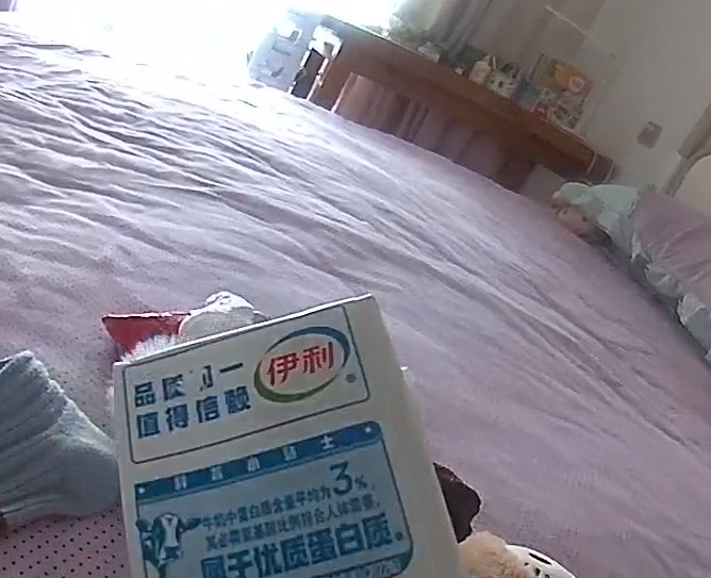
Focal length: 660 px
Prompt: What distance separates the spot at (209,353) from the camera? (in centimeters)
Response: 11.0

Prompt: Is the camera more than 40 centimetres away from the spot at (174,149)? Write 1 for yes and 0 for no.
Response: 1

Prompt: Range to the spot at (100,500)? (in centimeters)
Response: 22.8

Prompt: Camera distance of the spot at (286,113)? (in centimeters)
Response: 124.4

